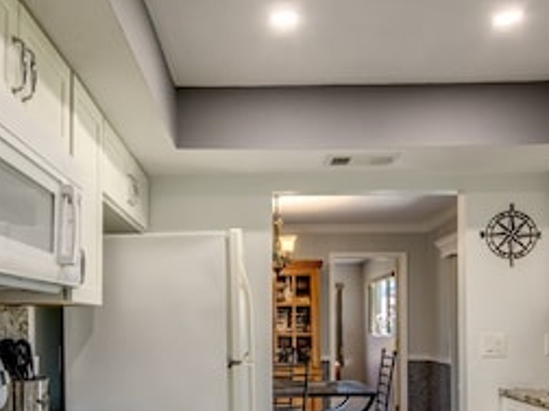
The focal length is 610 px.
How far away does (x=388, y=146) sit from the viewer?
2.88 m

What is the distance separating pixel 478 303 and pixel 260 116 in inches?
59.3

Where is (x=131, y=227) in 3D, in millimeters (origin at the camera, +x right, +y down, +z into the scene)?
(-696, 119, 2926)

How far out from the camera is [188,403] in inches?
89.6

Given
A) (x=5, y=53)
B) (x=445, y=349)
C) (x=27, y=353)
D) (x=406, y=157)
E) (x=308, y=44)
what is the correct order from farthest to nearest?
1. (x=445, y=349)
2. (x=406, y=157)
3. (x=308, y=44)
4. (x=27, y=353)
5. (x=5, y=53)

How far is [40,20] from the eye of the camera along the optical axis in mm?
1691

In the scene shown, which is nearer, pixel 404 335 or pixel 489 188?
pixel 489 188

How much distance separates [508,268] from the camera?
3.26 m

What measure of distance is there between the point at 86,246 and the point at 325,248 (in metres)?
4.77

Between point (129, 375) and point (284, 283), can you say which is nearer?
point (129, 375)

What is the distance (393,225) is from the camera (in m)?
6.47

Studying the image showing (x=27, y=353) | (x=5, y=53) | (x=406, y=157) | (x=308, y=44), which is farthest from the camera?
(x=406, y=157)

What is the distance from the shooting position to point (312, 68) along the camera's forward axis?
2720 millimetres

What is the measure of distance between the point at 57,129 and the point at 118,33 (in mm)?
322

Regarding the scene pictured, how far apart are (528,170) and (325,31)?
5.00 feet

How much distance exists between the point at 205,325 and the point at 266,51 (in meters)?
1.12

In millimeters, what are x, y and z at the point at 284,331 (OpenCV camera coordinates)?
(100, 1407, 6503)

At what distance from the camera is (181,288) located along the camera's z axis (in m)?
2.36

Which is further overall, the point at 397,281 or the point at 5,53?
the point at 397,281

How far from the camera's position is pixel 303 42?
97.7 inches

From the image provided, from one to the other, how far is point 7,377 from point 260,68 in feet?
5.30

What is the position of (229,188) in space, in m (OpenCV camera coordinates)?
(-0.24, -0.07, 3.28)

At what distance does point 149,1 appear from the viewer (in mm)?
2154
